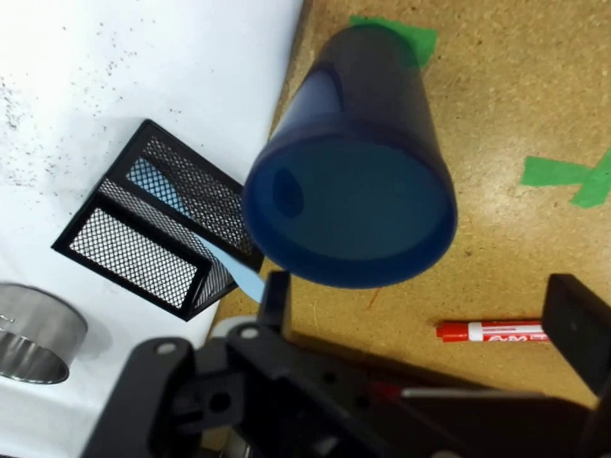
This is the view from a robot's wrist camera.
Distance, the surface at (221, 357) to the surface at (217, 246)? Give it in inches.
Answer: Approx. 7.8 in
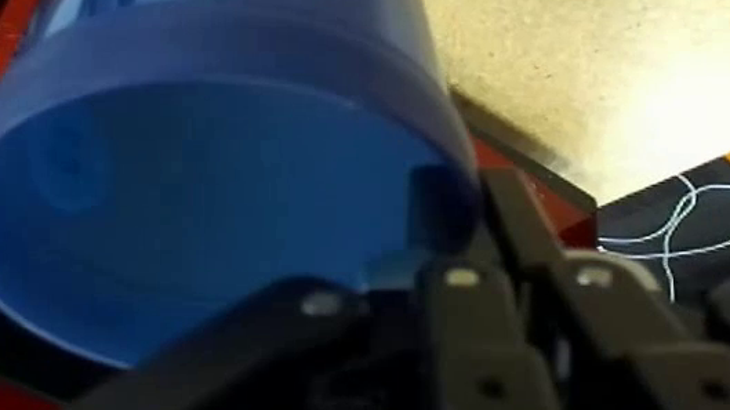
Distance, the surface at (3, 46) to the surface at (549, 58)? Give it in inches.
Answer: Approx. 12.1 in
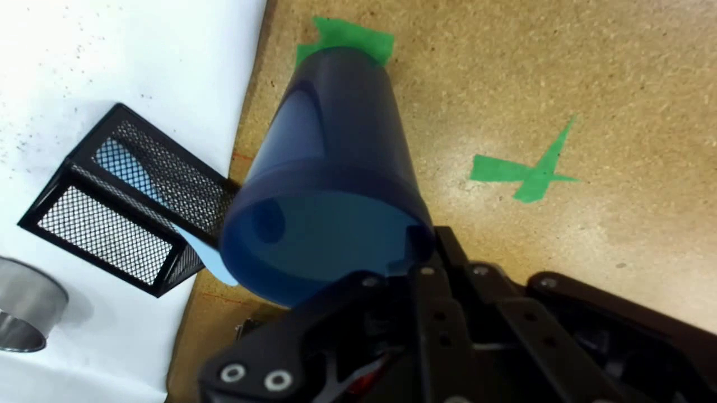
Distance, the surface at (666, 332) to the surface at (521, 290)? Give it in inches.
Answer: Approx. 1.4 in
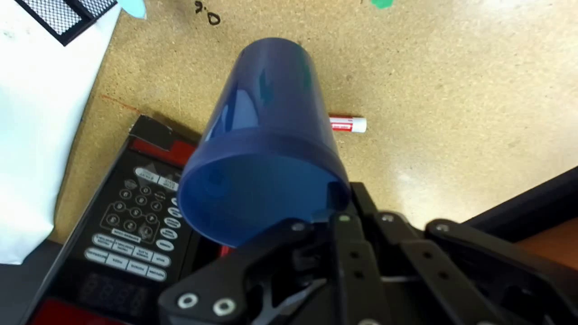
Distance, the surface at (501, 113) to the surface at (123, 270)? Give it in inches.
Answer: Approx. 17.9 in
